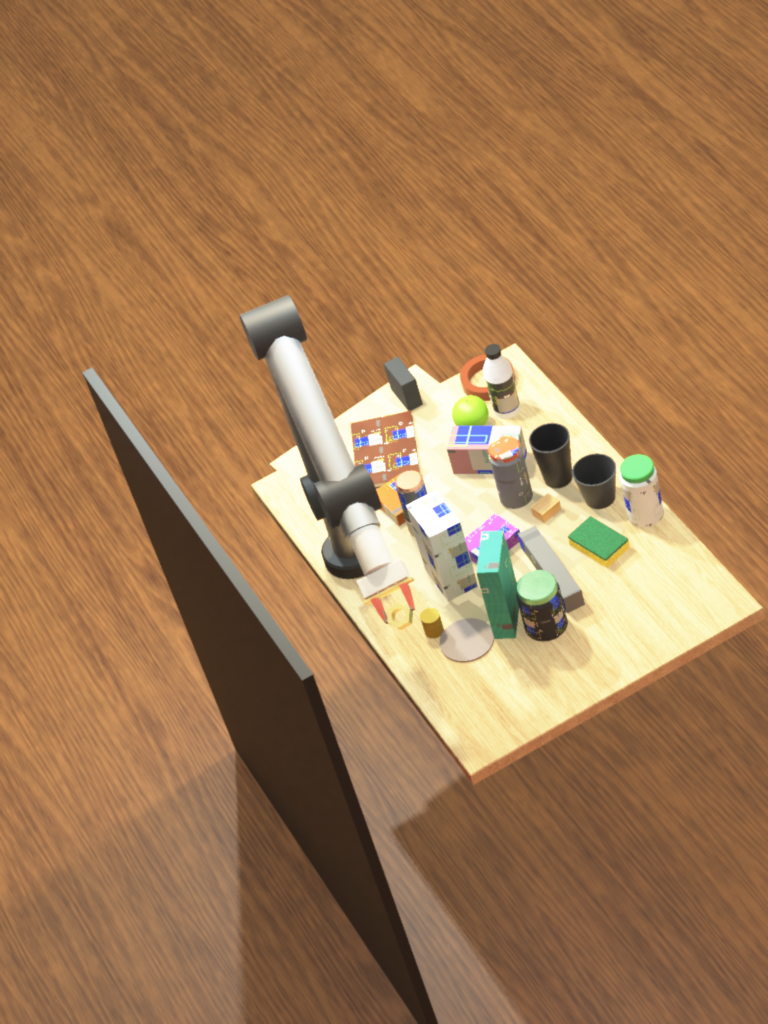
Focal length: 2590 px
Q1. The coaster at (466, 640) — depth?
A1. Roughly 4.60 m.

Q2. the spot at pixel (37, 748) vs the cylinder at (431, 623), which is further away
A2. The spot at pixel (37, 748).

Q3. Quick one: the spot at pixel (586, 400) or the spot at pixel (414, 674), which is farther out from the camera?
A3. The spot at pixel (586, 400).

